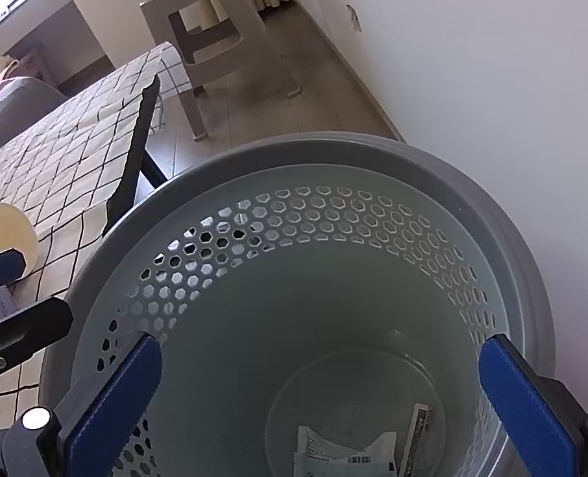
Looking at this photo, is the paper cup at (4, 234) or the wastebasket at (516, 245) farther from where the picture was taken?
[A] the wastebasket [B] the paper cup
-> [B]
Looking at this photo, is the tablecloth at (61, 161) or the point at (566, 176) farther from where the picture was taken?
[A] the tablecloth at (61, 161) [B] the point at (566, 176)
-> [A]
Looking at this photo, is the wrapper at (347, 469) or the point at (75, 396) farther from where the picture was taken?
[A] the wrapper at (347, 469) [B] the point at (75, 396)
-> [A]
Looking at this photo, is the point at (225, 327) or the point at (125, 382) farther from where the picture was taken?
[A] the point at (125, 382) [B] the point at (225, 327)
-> [B]
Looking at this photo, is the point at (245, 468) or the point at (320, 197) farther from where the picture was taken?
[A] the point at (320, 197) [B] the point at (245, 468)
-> [B]
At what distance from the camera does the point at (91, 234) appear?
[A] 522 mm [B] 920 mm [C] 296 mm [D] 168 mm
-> [C]
